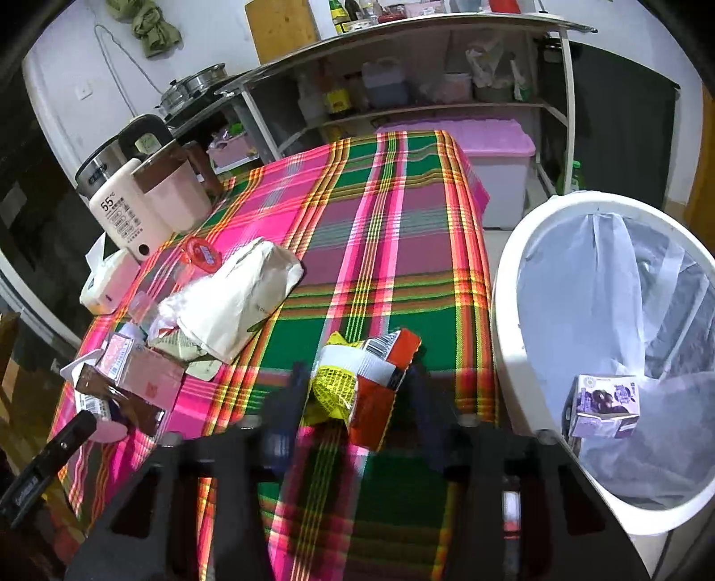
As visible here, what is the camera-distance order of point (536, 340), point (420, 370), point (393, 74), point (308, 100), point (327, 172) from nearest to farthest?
point (420, 370) < point (536, 340) < point (327, 172) < point (393, 74) < point (308, 100)

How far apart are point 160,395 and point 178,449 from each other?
0.403 ft

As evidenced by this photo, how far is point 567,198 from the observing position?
0.516ft

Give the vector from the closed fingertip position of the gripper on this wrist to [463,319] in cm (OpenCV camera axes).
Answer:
(5.5, -2.7, 0.6)

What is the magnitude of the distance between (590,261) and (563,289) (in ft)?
0.13

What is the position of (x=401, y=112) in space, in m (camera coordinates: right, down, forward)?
(0.184, -0.740, 0.890)

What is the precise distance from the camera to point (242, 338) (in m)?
0.17

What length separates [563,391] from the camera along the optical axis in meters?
0.17

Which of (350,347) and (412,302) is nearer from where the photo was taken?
(350,347)

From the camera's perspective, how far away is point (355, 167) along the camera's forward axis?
0.955 feet

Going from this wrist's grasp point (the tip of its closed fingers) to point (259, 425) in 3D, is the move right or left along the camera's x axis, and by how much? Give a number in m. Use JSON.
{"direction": "left", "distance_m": 0.031}

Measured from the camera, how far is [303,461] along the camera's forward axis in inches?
4.54

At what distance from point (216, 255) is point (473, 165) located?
2.324 ft

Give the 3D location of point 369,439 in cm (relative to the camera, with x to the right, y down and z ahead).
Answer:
(0.6, 5.4, 9.8)

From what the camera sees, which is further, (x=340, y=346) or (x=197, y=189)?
(x=197, y=189)

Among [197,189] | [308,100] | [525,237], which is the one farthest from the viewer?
[308,100]

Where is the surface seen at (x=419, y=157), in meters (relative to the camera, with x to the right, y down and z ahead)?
(0.069, -0.154, 0.261)

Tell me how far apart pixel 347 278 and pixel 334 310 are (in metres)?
0.03

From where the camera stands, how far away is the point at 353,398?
10.1cm

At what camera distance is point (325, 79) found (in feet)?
2.74

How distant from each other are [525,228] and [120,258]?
50.9cm

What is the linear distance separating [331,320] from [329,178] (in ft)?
0.65

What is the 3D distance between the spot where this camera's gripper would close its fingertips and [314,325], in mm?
49

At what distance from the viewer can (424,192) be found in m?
0.22

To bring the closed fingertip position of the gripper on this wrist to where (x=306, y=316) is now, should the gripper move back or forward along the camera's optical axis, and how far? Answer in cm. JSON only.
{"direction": "forward", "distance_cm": 4.3}

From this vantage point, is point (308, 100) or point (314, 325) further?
point (308, 100)

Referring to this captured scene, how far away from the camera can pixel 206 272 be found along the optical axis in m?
0.22
